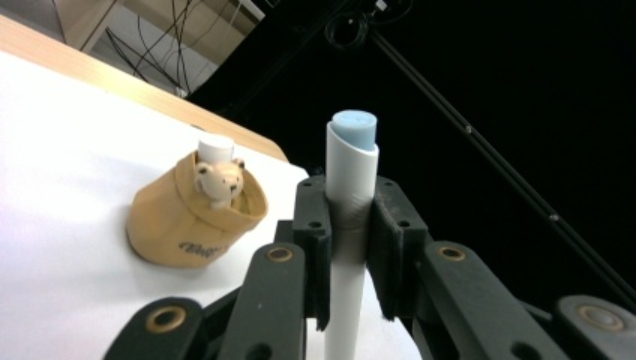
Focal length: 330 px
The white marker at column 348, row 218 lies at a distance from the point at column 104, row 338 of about 7 in.
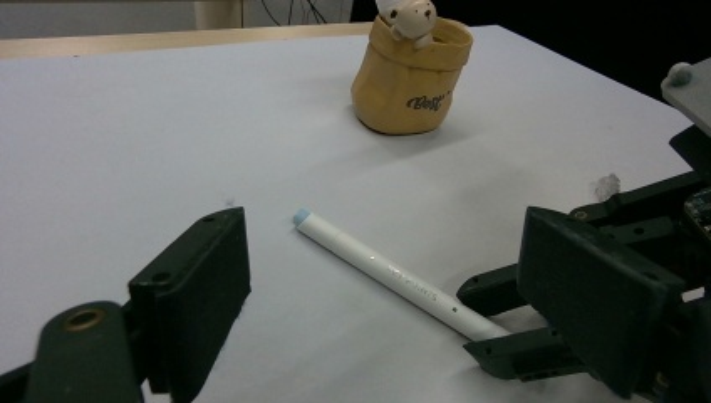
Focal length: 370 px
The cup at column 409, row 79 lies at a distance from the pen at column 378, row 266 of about 6 in.
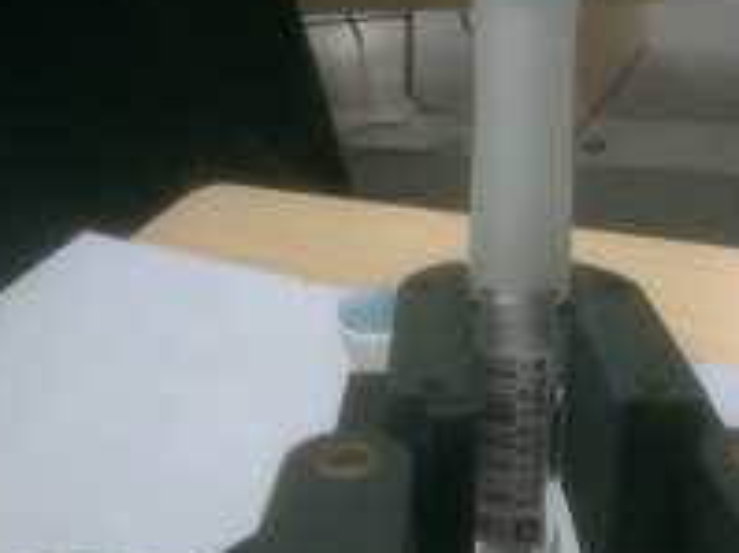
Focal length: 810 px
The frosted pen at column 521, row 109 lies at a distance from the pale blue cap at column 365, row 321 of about 2 in.
